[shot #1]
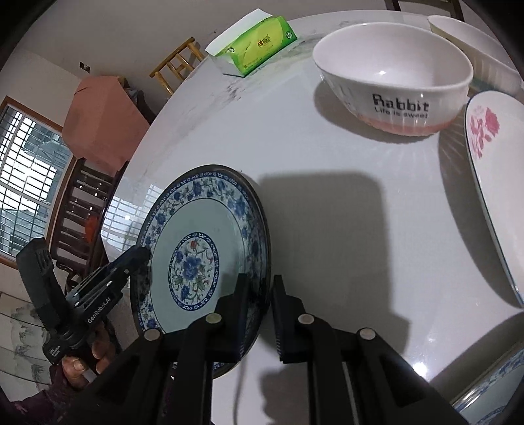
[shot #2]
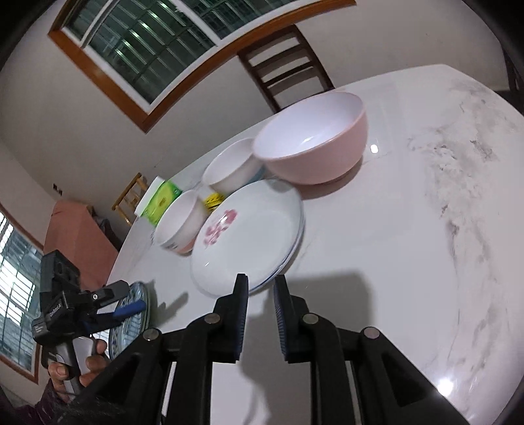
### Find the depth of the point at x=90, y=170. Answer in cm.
The camera depth at the point at x=90, y=170 is 140.1 cm.

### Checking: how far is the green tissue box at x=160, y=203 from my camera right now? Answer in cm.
The green tissue box at x=160, y=203 lies at roughly 51.9 cm from the camera.

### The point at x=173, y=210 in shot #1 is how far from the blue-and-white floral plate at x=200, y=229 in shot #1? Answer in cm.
In the real scene, the blue-and-white floral plate at x=200, y=229 in shot #1 and the point at x=173, y=210 in shot #1 are separated by 5.1 cm, point to point.

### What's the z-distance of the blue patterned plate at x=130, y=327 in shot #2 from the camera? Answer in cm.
From where the picture was taken, the blue patterned plate at x=130, y=327 in shot #2 is about 29.8 cm away.

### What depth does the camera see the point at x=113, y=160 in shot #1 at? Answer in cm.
The camera is separated from the point at x=113, y=160 in shot #1 by 164.9 cm.

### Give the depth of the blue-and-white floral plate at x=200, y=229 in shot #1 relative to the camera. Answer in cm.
Looking through the camera, the blue-and-white floral plate at x=200, y=229 in shot #1 is about 17.6 cm away.

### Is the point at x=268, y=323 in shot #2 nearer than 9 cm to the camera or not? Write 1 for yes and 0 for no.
0

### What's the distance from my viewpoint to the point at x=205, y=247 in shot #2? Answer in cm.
From the look of it, the point at x=205, y=247 in shot #2 is 29.3 cm from the camera.

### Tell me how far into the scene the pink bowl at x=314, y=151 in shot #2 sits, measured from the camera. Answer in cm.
Measured from the camera, the pink bowl at x=314, y=151 in shot #2 is 16.6 cm away.

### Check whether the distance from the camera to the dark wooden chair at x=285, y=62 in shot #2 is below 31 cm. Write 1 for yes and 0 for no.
0

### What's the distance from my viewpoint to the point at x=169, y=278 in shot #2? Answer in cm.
The image puts the point at x=169, y=278 in shot #2 at a depth of 33.6 cm.

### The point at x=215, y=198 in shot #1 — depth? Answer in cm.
From where the picture was taken, the point at x=215, y=198 in shot #1 is about 17.2 cm away.

